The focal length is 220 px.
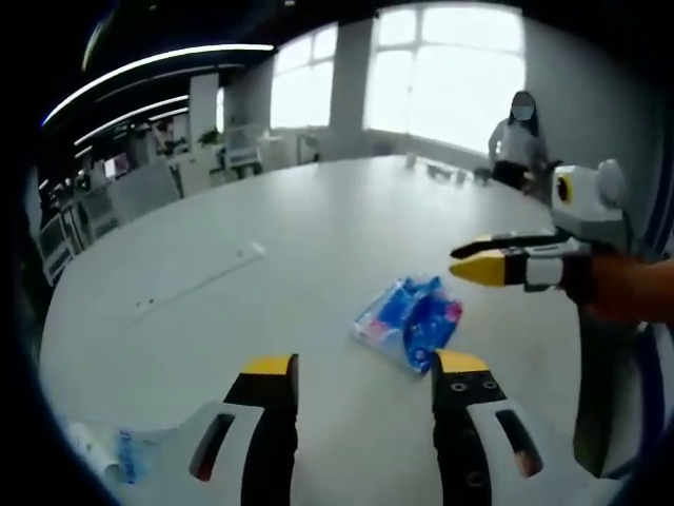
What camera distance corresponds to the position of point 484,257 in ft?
0.48

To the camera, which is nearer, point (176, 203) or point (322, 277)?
point (322, 277)

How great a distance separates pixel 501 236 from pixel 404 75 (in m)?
2.51

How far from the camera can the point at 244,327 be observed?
0.25 metres

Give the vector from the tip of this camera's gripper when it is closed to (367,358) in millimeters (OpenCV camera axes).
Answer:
(12, 62, 113)

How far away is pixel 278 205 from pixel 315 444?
572 millimetres

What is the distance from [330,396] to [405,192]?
0.70 m

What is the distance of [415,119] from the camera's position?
195.6 cm

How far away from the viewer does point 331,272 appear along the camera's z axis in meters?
0.36

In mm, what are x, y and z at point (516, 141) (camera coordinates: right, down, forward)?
(1188, -888, 1199)

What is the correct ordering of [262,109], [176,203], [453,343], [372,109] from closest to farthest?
[453,343]
[176,203]
[372,109]
[262,109]

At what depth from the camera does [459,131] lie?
1723 mm

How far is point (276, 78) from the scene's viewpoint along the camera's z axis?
9.385 ft

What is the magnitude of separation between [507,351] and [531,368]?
4.9cm

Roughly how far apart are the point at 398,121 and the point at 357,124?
554 mm

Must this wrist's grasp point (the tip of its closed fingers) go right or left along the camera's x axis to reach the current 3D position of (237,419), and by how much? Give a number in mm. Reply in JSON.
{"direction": "left", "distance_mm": 36}

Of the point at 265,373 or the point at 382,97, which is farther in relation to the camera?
the point at 382,97

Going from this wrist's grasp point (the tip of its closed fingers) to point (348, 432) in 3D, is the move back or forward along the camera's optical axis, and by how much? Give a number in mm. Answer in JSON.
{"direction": "forward", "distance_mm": 40}

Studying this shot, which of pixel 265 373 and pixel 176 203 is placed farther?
pixel 176 203

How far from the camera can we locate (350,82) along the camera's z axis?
83.77 inches

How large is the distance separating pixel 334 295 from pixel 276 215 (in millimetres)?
316

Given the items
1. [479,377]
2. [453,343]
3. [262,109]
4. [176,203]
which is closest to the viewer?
[479,377]

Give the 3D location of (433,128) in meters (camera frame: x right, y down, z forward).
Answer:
(0.750, -1.323, 1.882)

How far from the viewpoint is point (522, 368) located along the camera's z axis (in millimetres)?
215

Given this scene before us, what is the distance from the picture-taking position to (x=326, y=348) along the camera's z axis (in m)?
0.25

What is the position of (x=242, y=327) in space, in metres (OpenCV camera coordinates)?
(-0.151, 0.087, 0.254)

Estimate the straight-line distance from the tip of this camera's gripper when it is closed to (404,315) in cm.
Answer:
13.6
